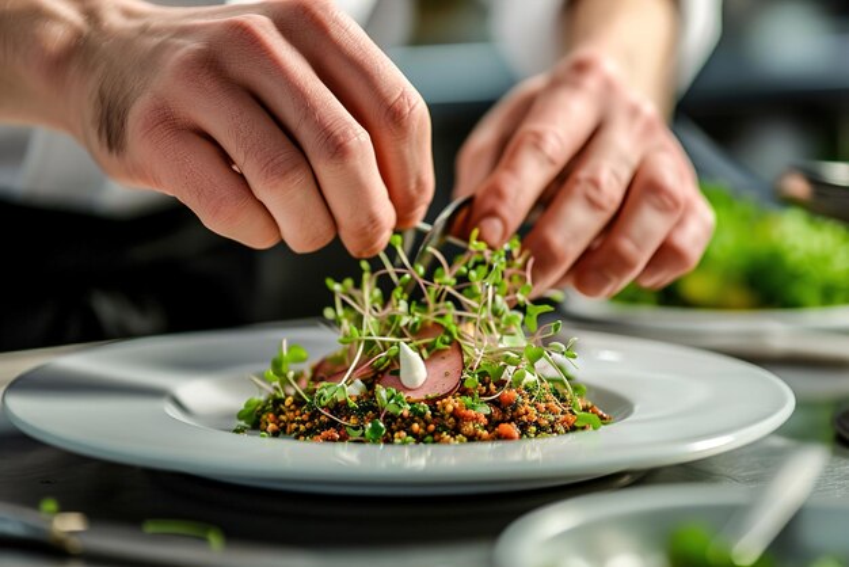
Q: Find the true width of the meat slice at 436,372. Tell me briefly.
A: Something like 2.6 cm.
Q: How far from the camera would you say the meat slice at 436,372 is? Tell me briefly.
A: It's roughly 63.5 cm from the lens.
Q: What distance is the gourmet dish at 429,358 from the camera at? Tell me briefly.
A: Somewhere near 65.0 cm.
Q: Calculate the distance from the meat slice at 436,372 to the gourmet dish at 429,358. Tell me briefly.
A: I'd say 1.5 cm.
